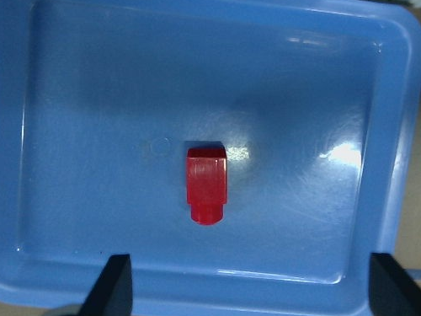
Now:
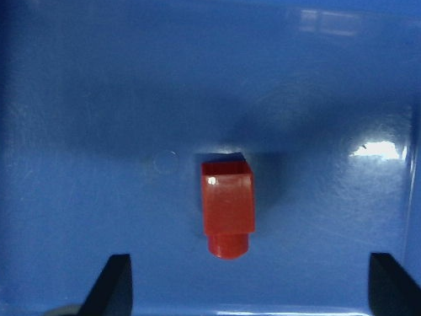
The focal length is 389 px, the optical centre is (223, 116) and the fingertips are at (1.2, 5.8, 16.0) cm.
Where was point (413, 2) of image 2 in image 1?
[365, 27]
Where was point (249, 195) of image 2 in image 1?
[223, 173]
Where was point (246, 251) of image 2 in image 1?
[220, 219]
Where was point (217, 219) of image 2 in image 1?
[198, 192]
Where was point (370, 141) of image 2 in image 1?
[328, 138]
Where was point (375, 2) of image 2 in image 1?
[336, 26]
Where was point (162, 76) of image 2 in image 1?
[161, 77]
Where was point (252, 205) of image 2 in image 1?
[225, 181]
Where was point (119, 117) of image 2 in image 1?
[124, 109]
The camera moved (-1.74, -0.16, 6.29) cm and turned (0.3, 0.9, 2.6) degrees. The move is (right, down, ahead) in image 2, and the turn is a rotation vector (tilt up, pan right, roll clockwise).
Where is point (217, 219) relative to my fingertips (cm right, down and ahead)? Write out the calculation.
Match in image 1: (198, 192)
Lens distortion: small
Without the rotation = (198, 192) rotated by (-0.3, -0.9, -2.6) degrees = (195, 195)
Disparity in y = 195 - 219 = -24 px
Pixels from centre = 195 - 116 = 79 px
Depth = (focal length × move down - pixels from centre × move ahead) / disparity = (389 × (-0.16) - 79 × 6.29) / (-24) = (-62.24 - 496.91) / (-24) = -559.15 / (-24) = 23.3 cm
Right of the camera = (x - centre x) × depth / focal length = (217 - 223) × 23.3 / 389 = -0.4 cm
Down from the camera = (y - centre y) × depth / focal length = (219 - 116) × 23.3 / 389 = 6.2 cm
Offset = (right, down, depth) - fingertips = (-0.4, 6.2, 23.3) - (1.2, 5.8, 16.0) = (-1.6, 0.4, 7.3) cm
Between the fingers? no
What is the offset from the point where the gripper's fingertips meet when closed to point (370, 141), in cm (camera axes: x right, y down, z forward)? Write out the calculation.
Match in image 1: (328, 138)
Lens distortion: small
Without the rotation = (328, 138) rotated by (-0.3, -0.9, -2.6) degrees = (322, 135)
Disparity in x = 322 - 370 = -48 px
Pixels from centre = 322 - 223 = 99 px
Depth = (focal length × move right - pixels from centre × move ahead) / disparity = (389 × (-1.74) - 99 × 6.29) / (-48) = (-676.86 - 622.71) / (-48) = -1299.57 / (-48) = 27.1 cm
Right of the camera = (x - centre x) × depth / focal length = (370 - 223) × 27.1 / 389 = 10.2 cm
Down from the camera = (y - centre y) × depth / focal length = (141 - 116) × 27.1 / 389 = 1.7 cm
Offset = (right, down, depth) - fingertips = (10.2, 1.7, 27.1) - (1.2, 5.8, 16.0) = (9.0, -4.1, 11.1) cm
Between the fingers? no
